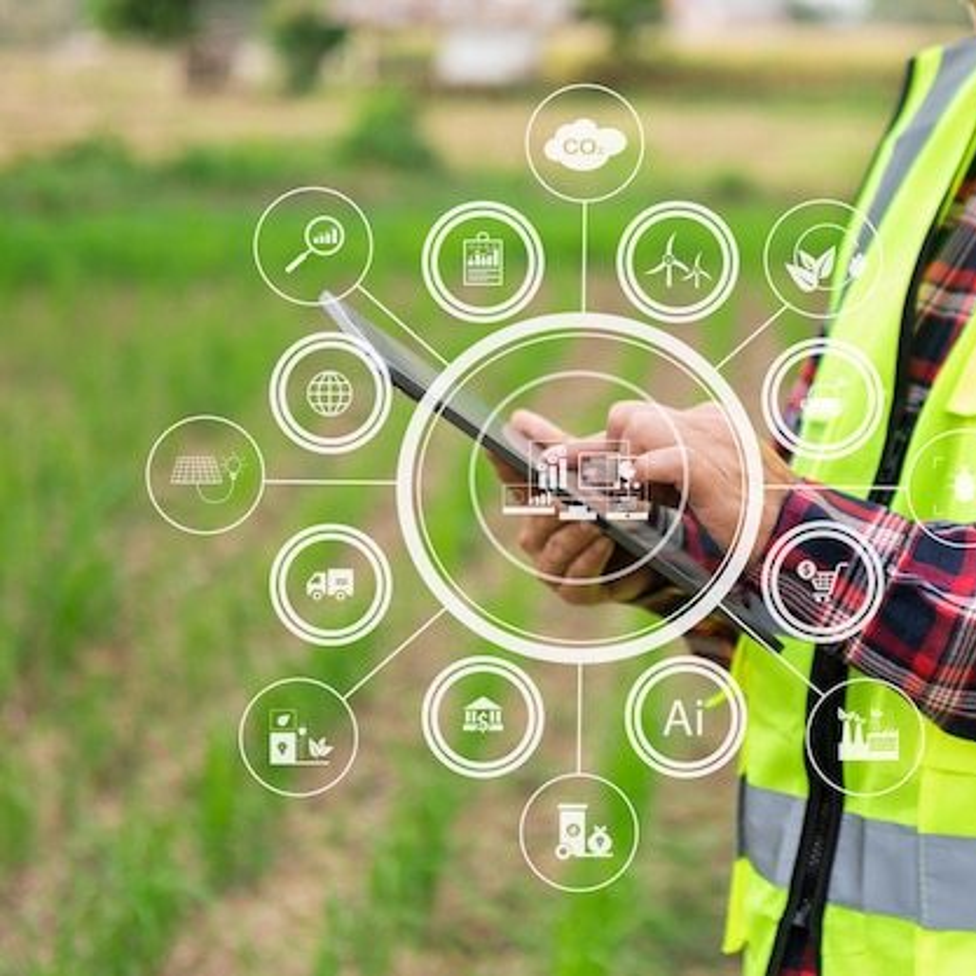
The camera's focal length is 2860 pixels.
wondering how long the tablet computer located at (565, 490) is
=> Maybe 24 centimetres.
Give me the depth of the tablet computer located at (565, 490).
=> It's about 122 centimetres away.
